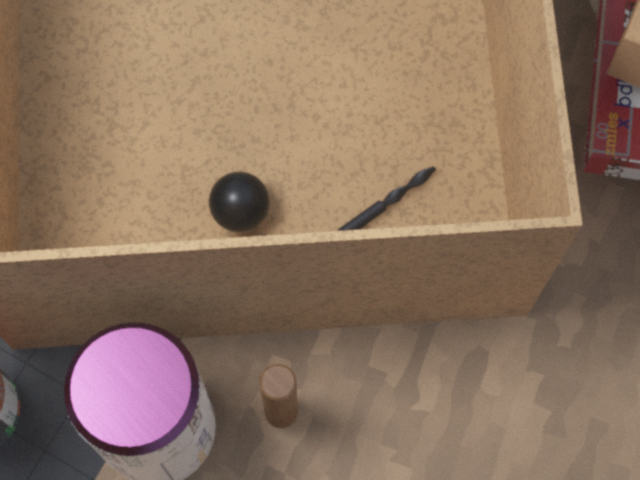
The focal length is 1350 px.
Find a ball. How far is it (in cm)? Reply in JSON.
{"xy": [239, 201], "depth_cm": 77.2}
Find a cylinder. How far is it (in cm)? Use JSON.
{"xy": [279, 395], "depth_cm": 68.9}
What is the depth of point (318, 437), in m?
0.770
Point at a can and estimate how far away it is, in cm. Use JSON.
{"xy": [140, 402], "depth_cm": 65.2}
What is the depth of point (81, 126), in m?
0.823
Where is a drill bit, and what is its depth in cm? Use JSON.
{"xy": [387, 201], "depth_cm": 80.3}
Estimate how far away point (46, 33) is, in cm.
84.2
